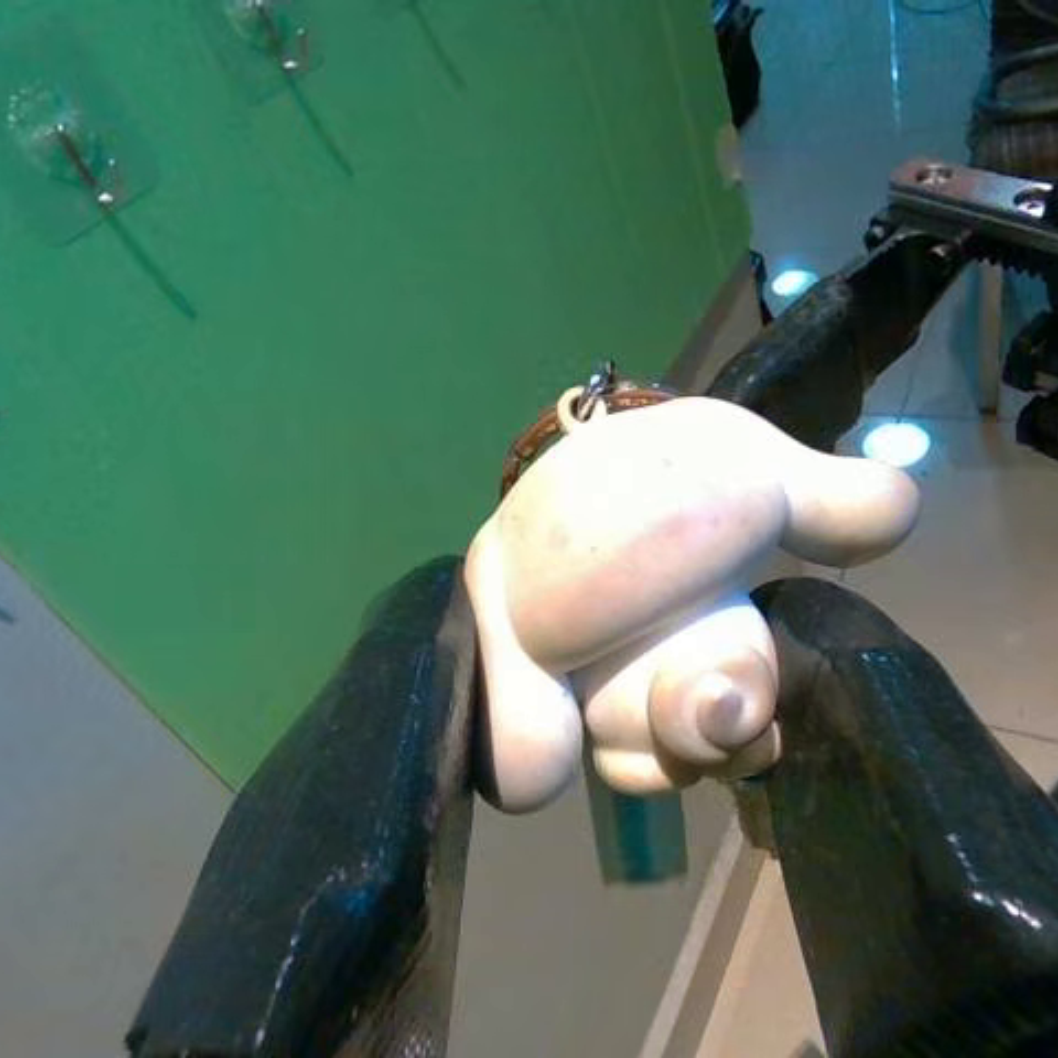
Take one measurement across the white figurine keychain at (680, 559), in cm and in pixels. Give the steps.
Real size ~ 3.8 cm
Edges: (594, 760), (745, 410)
Size in the image = sqrt((745 - 594)**2 + (760 - 410)**2) = 381 px
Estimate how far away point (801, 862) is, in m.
0.08
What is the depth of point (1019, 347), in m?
0.16
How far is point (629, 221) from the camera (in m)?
0.60
